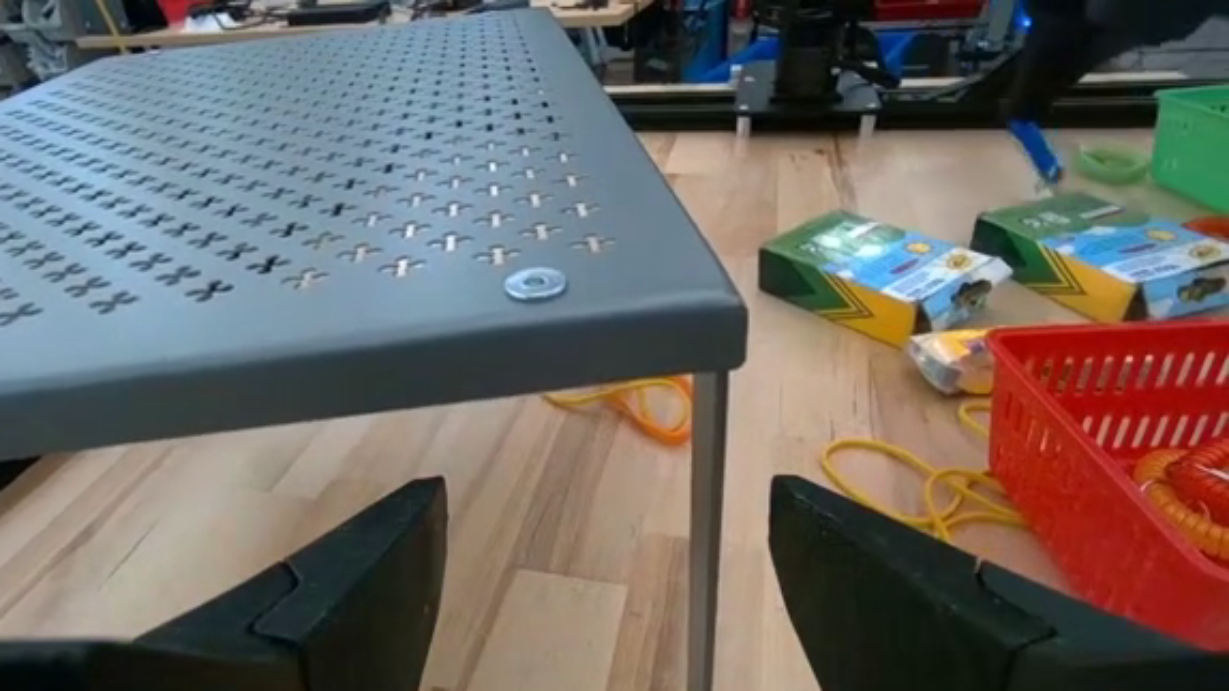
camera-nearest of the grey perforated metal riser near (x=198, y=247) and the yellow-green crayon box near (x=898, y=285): grey perforated metal riser
